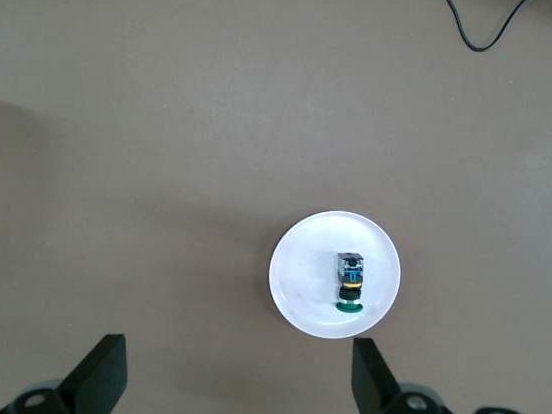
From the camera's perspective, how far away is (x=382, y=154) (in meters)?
0.546

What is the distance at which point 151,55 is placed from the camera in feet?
1.709

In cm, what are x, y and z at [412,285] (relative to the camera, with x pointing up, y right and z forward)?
(-11.5, 20.0, 57.1)

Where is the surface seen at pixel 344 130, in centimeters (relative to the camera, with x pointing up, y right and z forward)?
(10.7, 9.5, 54.1)

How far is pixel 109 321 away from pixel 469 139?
0.582 metres

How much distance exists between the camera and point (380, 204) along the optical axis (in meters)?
0.555

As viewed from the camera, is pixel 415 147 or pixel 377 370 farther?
pixel 415 147

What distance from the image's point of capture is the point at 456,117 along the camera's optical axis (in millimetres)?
543

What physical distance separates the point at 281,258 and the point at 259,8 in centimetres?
34.4

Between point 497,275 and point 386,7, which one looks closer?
point 386,7

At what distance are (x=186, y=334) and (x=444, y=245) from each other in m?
0.400

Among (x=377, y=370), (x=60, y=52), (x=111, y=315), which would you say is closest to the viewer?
(x=377, y=370)

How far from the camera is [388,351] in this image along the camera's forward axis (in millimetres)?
582

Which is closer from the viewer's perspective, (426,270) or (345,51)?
(345,51)

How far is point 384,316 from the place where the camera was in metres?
0.575

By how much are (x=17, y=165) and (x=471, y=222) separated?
652mm

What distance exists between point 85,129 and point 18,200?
0.464 feet

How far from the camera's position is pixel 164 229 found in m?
0.550

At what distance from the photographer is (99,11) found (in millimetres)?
512

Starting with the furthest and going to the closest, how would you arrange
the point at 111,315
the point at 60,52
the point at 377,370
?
the point at 111,315 > the point at 60,52 > the point at 377,370

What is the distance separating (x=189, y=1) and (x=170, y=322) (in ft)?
1.482

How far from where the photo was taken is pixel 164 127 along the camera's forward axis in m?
0.533

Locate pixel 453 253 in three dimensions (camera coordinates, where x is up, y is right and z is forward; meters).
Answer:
(-0.068, 0.259, 0.567)
